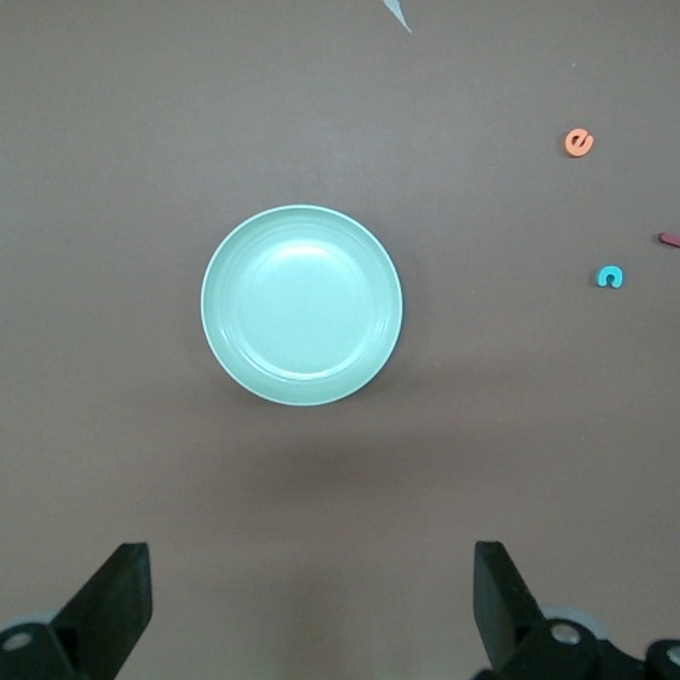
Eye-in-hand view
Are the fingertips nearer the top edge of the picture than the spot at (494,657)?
yes
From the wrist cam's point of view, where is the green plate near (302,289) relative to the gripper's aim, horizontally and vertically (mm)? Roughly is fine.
left: 37, up: 84
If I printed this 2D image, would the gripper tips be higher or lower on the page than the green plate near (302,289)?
lower
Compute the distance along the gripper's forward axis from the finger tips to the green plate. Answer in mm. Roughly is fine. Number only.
397
